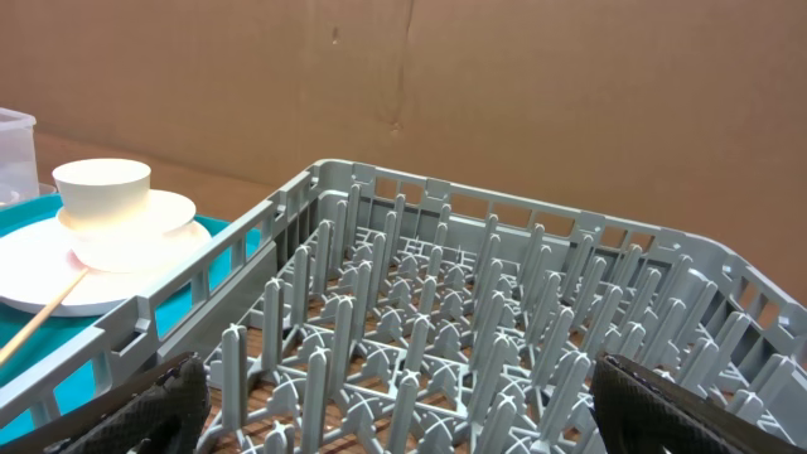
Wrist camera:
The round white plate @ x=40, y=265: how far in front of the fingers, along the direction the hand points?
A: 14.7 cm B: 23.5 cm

B

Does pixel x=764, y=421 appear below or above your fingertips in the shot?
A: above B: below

B

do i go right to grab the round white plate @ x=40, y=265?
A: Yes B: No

B

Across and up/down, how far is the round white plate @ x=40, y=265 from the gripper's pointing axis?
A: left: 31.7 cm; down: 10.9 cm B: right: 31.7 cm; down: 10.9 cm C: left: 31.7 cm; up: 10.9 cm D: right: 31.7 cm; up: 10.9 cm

A

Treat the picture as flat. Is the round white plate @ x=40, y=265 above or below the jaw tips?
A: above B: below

A

